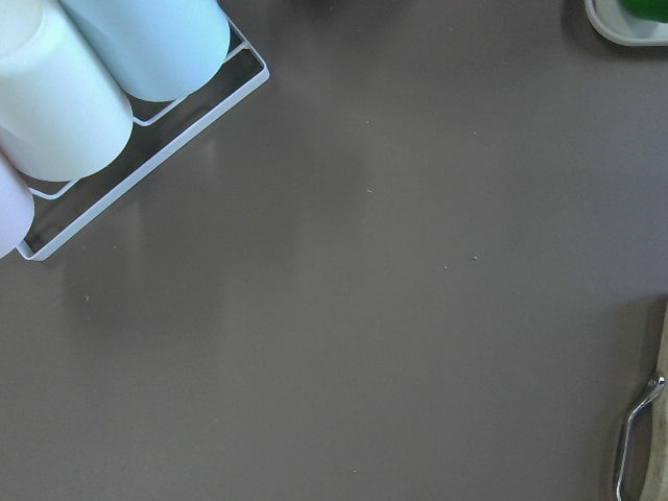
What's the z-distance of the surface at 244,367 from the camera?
14.0 inches.
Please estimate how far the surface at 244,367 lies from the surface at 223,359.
0.7 inches.
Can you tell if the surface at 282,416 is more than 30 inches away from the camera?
No.
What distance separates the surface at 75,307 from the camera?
14.3 inches.
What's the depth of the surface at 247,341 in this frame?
14.0 inches.
